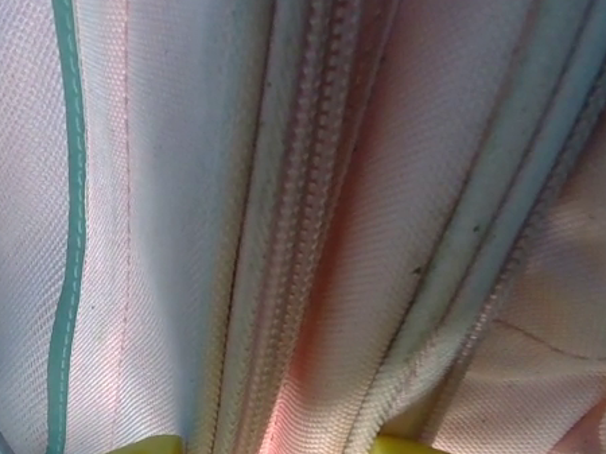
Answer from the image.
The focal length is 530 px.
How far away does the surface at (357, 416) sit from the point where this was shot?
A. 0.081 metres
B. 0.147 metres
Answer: A. 0.081 metres
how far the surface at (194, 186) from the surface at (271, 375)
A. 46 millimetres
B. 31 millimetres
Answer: B. 31 millimetres
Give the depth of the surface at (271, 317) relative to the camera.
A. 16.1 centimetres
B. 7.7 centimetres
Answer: B. 7.7 centimetres
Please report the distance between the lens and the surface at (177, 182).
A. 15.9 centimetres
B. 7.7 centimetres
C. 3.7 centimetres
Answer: B. 7.7 centimetres
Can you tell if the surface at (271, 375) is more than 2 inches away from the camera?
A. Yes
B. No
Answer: A. Yes
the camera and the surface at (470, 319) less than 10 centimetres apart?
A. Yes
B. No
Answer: A. Yes
